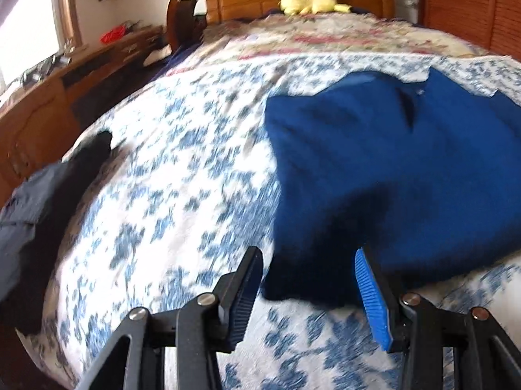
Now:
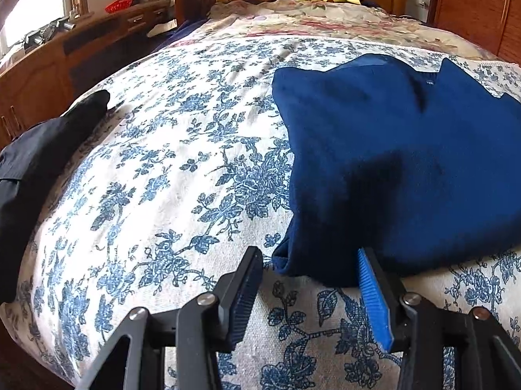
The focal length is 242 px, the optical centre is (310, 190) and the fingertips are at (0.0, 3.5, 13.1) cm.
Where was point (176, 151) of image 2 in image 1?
[179, 190]
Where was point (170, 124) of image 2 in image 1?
[172, 161]
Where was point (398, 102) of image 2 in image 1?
[385, 121]
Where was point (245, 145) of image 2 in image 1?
[241, 181]
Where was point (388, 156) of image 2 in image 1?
[374, 187]
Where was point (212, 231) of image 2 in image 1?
[215, 266]
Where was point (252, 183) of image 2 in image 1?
[248, 219]
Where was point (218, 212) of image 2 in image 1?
[220, 248]
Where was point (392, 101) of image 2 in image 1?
[380, 119]
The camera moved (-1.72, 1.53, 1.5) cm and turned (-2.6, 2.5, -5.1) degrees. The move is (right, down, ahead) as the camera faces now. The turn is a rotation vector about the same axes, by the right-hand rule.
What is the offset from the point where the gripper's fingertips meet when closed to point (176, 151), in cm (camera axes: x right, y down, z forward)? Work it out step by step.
Match in image 1: (179, 190)
Lens distortion: too large to triangulate
Depth: about 21.1 cm
Right of the camera: about -13.3 cm
Down from the camera: about -3.9 cm
Offset = (right, down, depth) - fingertips = (-13.3, -3.9, 21.1) - (0.0, 3.5, 13.1) = (-13.3, -7.4, 8.0) cm
Would the fingertips close on that exact spot? no
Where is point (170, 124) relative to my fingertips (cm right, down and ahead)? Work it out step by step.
Match in image 1: (172, 161)
Lens distortion: too large to triangulate
Depth: about 25.4 cm
Right of the camera: about -17.2 cm
Down from the camera: about -8.2 cm
Offset = (right, down, depth) - fingertips = (-17.2, -8.2, 25.4) - (0.0, 3.5, 13.1) = (-17.2, -11.7, 12.3) cm
Would the fingertips close on that exact spot? no
